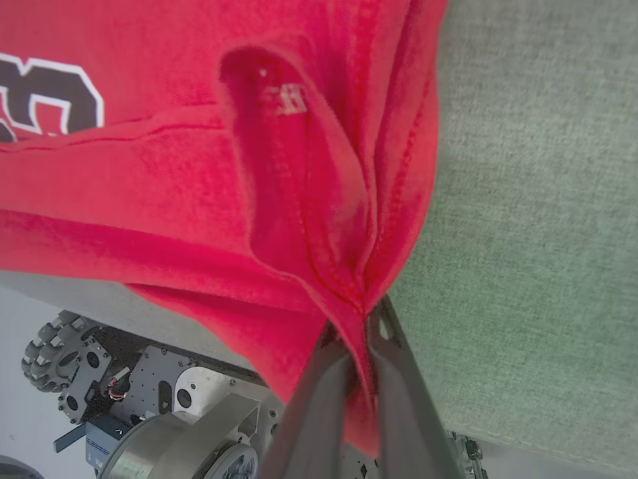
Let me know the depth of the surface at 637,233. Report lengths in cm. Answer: Depth: 8.0 cm.
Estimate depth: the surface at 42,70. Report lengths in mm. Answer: Depth: 129 mm.
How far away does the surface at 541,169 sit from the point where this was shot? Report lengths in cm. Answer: Roughly 8.6 cm.
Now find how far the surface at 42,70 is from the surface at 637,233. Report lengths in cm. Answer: 20.7 cm
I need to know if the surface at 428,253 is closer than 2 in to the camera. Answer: no
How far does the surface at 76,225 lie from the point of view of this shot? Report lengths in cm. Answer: The depth is 15.3 cm.
